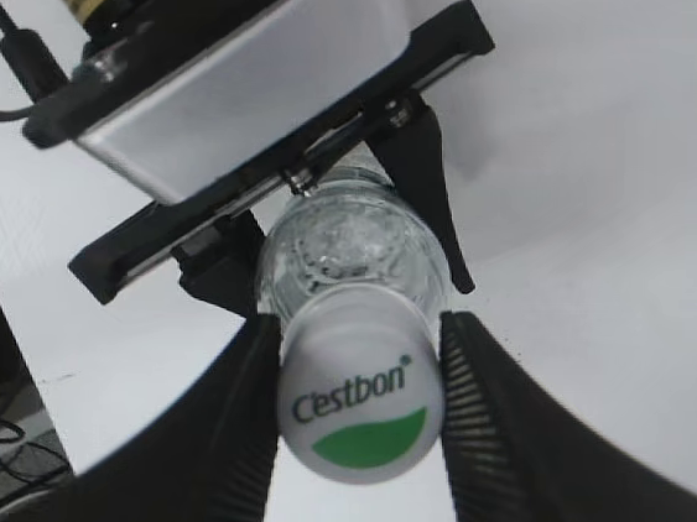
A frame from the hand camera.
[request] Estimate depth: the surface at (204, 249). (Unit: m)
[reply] 0.205 metres
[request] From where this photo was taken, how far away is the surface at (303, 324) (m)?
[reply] 0.111 metres
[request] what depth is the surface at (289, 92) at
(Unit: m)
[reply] 0.118 metres
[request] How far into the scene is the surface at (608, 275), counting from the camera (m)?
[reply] 0.275 metres
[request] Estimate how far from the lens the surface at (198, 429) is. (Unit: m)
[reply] 0.081 metres
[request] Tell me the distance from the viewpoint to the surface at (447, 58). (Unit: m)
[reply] 0.196 metres
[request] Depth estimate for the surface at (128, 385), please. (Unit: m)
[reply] 0.297 metres
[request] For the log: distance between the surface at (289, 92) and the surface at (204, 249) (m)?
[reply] 0.098 metres
